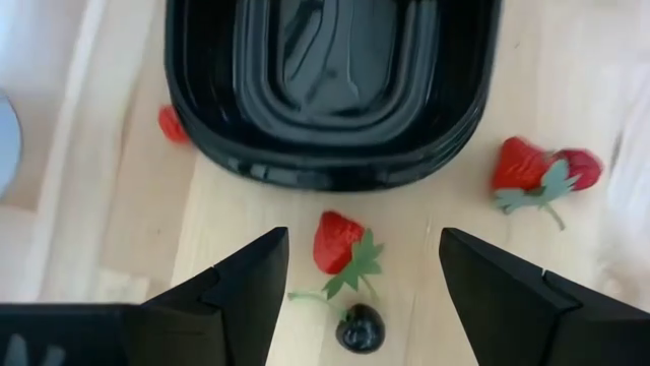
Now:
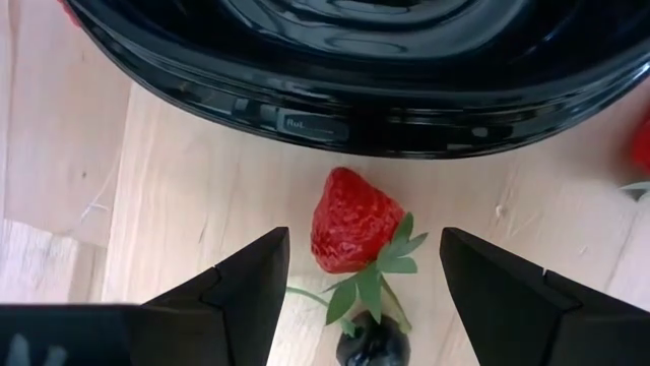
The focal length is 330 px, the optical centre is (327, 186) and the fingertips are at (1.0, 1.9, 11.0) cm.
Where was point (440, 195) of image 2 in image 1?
[390, 222]
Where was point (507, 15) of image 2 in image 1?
[408, 120]
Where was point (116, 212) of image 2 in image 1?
[179, 253]
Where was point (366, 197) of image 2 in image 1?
[344, 224]
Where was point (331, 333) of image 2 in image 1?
[332, 325]
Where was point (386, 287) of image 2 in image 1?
[364, 279]
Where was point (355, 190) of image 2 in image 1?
[338, 221]
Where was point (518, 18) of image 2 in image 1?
[414, 121]
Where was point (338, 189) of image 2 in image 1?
[328, 221]
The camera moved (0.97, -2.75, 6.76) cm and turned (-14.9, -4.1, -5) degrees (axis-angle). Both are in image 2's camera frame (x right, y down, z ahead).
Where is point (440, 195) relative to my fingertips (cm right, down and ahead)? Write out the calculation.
Same point in image 1: (390, 222)
Lens distortion: small
Without the rotation = (390, 222) rotated by (14.9, 4.1, 5) degrees = (416, 142)
Disparity in y = 142 - 195 = -53 px
Pixels from centre = 142 - 186 = -44 px
Depth = (focal length · move down - pixels from centre · move ahead) / disparity = (330 · (-2.75) - (-44) · 6.76) / (-53) = (-907.5 - (-297.44)) / (-53) = -610.06 / (-53) = 11.5 cm
Right of the camera = (x - centre x) · depth / focal length = (440 - 327) · 11.5 / 330 = 3.9 cm
Down from the camera = (y - centre y) · depth / focal length = (195 - 186) · 11.5 / 330 = 0.3 cm
From the fingertips = (right, down, depth) - fingertips = (3.9, 0.3, 11.5) - (1.0, 1.9, 11.0) = (2.9, -1.6, 0.5) cm
Would closing now pinch that exact spot? maybe
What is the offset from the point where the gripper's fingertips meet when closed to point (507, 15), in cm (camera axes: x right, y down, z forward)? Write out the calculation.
Same point in image 1: (408, 120)
Lens distortion: small
Without the rotation = (408, 120) rotated by (14.9, 4.1, 5) degrees = (452, 31)
Disparity in x = 452 - 507 = -55 px
Pixels from centre = 452 - 327 = 125 px
Depth = (focal length · move right - pixels from centre · move ahead) / disparity = (330 · 0.97 - 125 · 6.76) / (-55) = (320.1 - 845) / (-55) = -524.9 / (-55) = 9.5 cm
Right of the camera = (x - centre x) · depth / focal length = (507 - 327) · 9.5 / 330 = 5.2 cm
Down from the camera = (y - centre y) · depth / focal length = (15 - 186) · 9.5 / 330 = -4.9 cm
From the fingertips = (right, down, depth) - fingertips = (5.2, -4.9, 9.5) - (1.0, 1.9, 11.0) = (4.2, -6.8, -1.5) cm
Would closing now pinch that exact spot? no
